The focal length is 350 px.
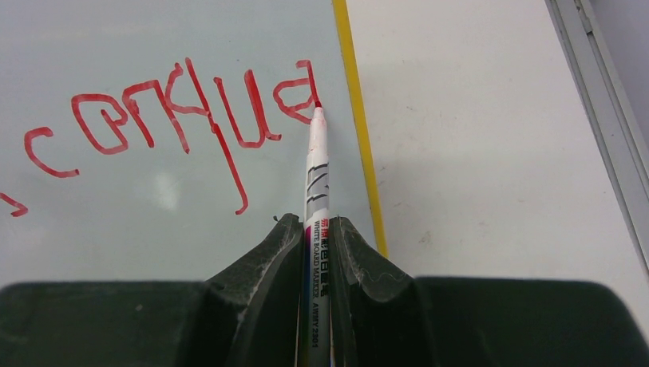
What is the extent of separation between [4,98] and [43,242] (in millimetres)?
70

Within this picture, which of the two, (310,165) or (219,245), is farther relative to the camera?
(219,245)

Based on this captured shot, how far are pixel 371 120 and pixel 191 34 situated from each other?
24.1 centimetres

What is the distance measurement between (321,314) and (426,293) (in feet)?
0.271

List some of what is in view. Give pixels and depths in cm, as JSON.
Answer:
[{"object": "white marker", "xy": [316, 172], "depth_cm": 14.0}, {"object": "whiteboard", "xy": [146, 212], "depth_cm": 17.3}]

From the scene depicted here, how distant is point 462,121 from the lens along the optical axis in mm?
356

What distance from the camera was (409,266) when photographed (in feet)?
0.995

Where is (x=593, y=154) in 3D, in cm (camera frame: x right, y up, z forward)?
(26.5, 2.9, 33.8)

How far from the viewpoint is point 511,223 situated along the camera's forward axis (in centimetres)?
31.4

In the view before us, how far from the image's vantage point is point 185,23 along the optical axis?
0.468 ft

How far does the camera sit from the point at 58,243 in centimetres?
16.9

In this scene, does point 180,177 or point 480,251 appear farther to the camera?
point 480,251

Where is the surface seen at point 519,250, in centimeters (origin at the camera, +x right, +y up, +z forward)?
(17.2, -5.9, 30.5)

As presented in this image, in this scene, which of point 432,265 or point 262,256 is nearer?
point 262,256

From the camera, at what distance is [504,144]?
0.345 meters

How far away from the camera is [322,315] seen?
107 mm

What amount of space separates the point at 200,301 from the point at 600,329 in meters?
0.035

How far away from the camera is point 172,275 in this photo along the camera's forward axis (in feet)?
0.627
